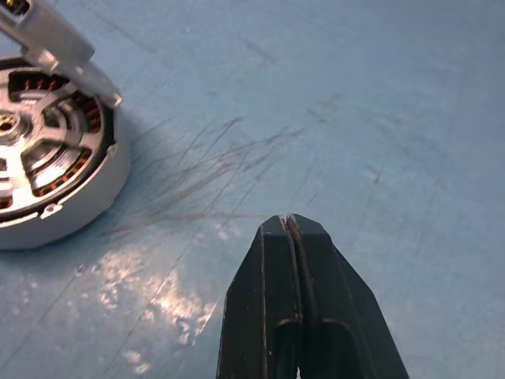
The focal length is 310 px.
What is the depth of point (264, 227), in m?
0.088
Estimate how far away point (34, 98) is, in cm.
15.3
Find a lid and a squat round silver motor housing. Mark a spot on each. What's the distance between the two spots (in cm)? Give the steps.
Lid: at (55, 47), depth: about 11.9 cm
Squat round silver motor housing: at (65, 154), depth: about 14.1 cm
Gap in the image plane: about 4.0 cm
Depth gap = 14.1 - 11.9 = 2.2 cm
Distance = sqrt(gap in the image plane^2 + depth gap^2) = sqrt(4.0^2 + 2.2^2) = 4.6 cm
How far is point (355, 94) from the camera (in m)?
0.210
